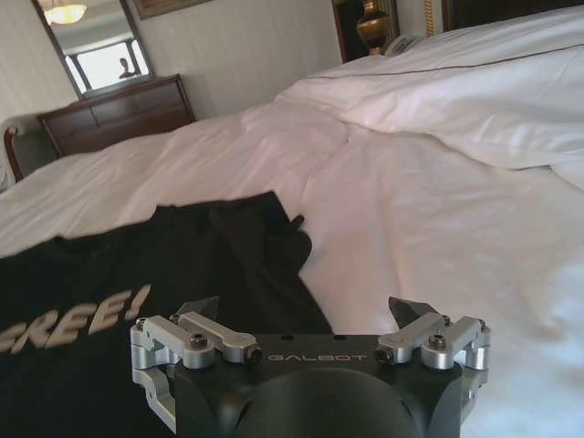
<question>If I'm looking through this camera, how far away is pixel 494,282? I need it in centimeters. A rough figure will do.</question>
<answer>27 centimeters</answer>
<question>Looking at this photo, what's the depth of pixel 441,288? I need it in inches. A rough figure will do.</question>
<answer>11 inches</answer>
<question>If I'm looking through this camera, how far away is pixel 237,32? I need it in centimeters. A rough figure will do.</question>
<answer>324 centimeters</answer>
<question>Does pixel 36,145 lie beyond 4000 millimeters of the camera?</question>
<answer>no</answer>
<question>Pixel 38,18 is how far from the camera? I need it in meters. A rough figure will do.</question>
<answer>2.89 meters</answer>
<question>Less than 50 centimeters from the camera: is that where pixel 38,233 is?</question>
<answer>no</answer>
